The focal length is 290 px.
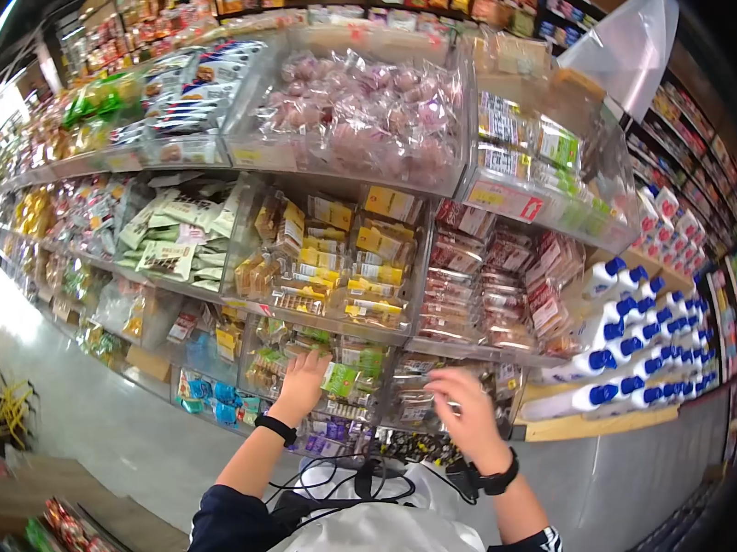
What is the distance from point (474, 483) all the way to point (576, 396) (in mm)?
251

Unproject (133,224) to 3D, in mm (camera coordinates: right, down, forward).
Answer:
(-478, -111, 426)

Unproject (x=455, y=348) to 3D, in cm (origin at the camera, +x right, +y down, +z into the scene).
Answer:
(13.4, 10.9, 41.0)

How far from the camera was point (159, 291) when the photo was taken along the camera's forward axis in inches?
24.14

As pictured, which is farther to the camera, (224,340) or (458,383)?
(224,340)

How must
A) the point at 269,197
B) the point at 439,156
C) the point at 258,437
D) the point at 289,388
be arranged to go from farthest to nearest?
1. the point at 269,197
2. the point at 289,388
3. the point at 258,437
4. the point at 439,156

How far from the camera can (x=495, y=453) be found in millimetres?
280

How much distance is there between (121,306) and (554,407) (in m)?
1.102

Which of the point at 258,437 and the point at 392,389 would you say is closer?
the point at 258,437

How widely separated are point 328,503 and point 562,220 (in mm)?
603

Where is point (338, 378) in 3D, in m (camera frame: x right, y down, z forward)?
(-0.057, 0.198, 0.520)

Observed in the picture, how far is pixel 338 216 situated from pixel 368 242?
76mm

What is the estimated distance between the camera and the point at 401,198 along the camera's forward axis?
464 millimetres

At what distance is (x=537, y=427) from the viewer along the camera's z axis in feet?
1.728

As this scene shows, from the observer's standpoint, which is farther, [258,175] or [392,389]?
[392,389]

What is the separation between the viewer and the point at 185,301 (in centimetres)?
72.4

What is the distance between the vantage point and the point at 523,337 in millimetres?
422

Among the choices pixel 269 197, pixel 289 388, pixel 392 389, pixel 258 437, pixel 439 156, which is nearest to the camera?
pixel 439 156

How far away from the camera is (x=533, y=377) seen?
55.6 centimetres

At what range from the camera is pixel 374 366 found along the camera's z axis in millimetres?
557

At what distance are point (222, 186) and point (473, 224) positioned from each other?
0.487 m

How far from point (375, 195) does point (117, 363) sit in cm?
104.6

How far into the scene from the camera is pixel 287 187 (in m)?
0.522
